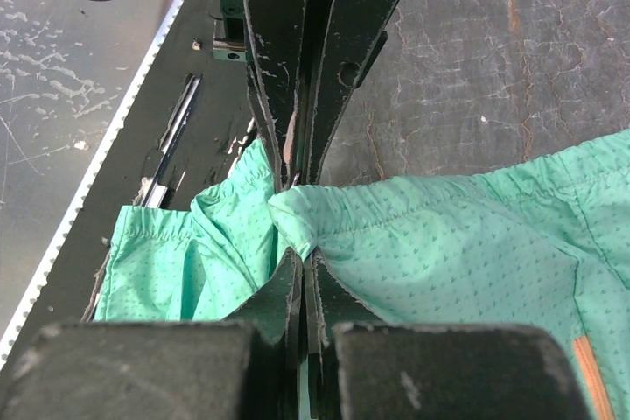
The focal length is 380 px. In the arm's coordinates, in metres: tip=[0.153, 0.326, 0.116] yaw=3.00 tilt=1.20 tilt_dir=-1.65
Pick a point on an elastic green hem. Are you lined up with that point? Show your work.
Elastic green hem: at (425, 192)
Where the gripper would land if lowered straight down: (304, 253)
Offset right in the picture ≈ 0.053 m
Offset up in the picture ≈ 0.033 m
Picture right, in the arm's axes = (cos(yaw), sin(yaw)) = (cos(3.00), sin(3.00)) = (-0.990, 0.141)
Picture up, in the arm's axes = (-sin(yaw), cos(yaw)) = (-0.141, -0.990)
Move = offset right · picture right + offset up · picture up = 0.053 · (-0.990, 0.141) + 0.033 · (-0.141, -0.990) = (-0.057, -0.025) m
Target = tip + move = (0.153, 0.326) + (-0.057, -0.025) = (0.096, 0.301) m
Length of the move = √((-0.057)² + (-0.025)²) = 0.062 m
Lined up (within 0.02 m)? 0.062 ≥ 0.02, so no
